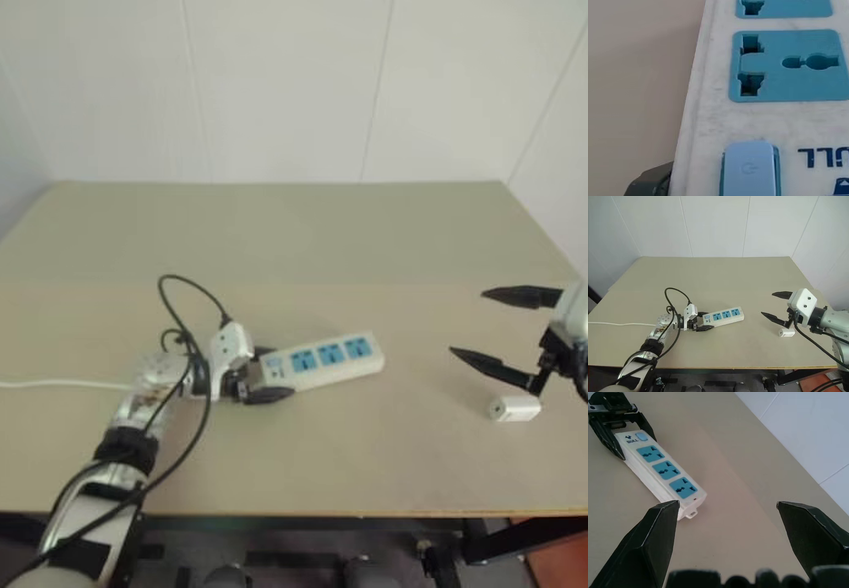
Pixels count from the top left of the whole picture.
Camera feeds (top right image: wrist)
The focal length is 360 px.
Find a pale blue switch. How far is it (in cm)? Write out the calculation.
Pixel: (749, 182)
Edge pixels: (721, 180), (776, 180)
Size in pixels = 776 - 721 = 55 px
Actual size ≈ 1.1 cm
Distance from the camera = focal length · actual size / size in pixels = 360 · 1.1 / 55 = 7.2 cm
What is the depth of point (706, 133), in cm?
8.3
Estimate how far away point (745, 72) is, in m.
0.096
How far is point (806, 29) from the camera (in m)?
0.108
